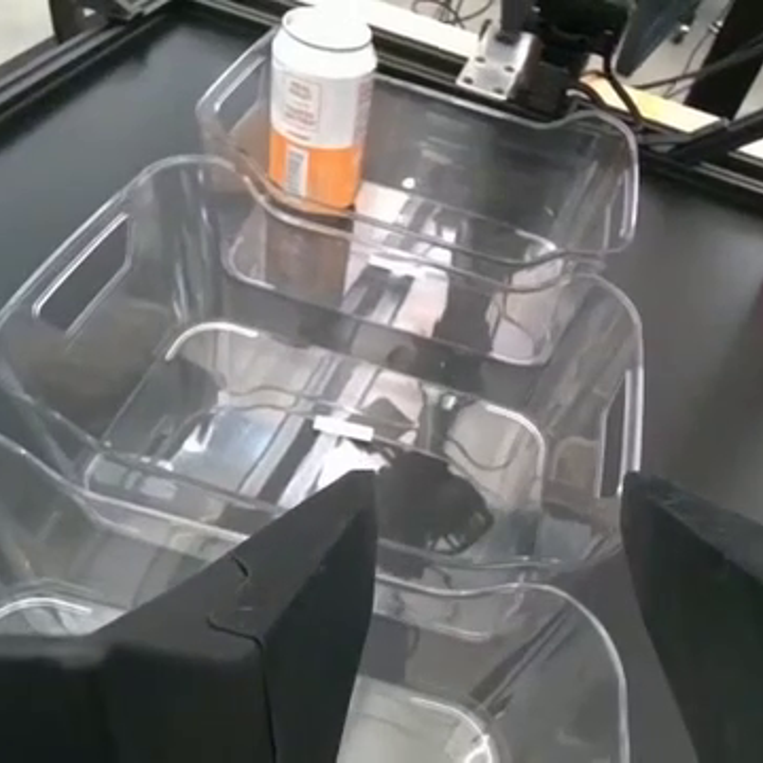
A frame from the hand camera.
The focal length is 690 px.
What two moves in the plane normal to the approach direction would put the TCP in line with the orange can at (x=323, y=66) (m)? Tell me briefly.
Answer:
Roughly 0.085 m left and 0.097 m up.
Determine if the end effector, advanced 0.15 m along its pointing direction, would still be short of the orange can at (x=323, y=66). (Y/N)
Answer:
Y
